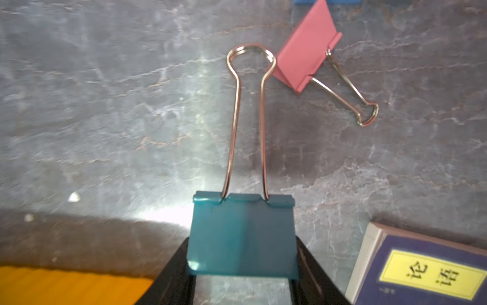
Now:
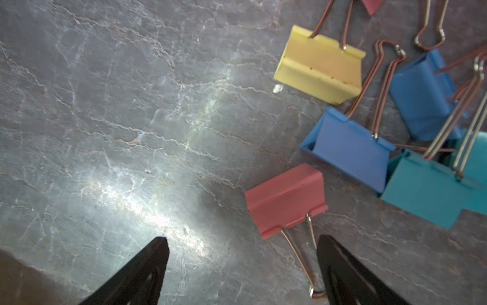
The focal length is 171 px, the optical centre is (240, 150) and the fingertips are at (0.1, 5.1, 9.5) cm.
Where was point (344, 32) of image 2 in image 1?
out of view
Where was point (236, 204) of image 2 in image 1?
[265, 85]
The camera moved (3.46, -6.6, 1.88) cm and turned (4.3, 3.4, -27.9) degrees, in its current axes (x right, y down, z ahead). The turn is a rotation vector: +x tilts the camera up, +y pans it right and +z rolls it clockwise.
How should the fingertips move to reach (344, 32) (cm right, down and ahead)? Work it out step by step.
In image 1: out of view, so can't triangulate
Depth ≈ 12.2 cm
Right of the camera ≈ 7.4 cm
Down from the camera ≈ -7.8 cm
Offset = (right, down, depth) − fingertips = (7.4, -7.8, 12.2) − (0.1, 5.1, 9.5) = (7.3, -12.9, 2.7) cm
If I closed now, would that point be between the fingertips? no
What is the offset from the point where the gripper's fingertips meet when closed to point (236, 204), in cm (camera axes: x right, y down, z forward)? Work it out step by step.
In image 1: (265, 85)
Lens distortion: small, but non-square pixels can throw off triangulation
Depth ≈ 13.1 cm
Right of the camera ≈ -0.3 cm
Down from the camera ≈ 3.9 cm
Offset = (right, down, depth) − fingertips = (-0.3, 3.9, 13.1) − (0.1, 5.1, 9.5) = (-0.4, -1.2, 3.6) cm
If I closed now, would that point be between the fingertips? no
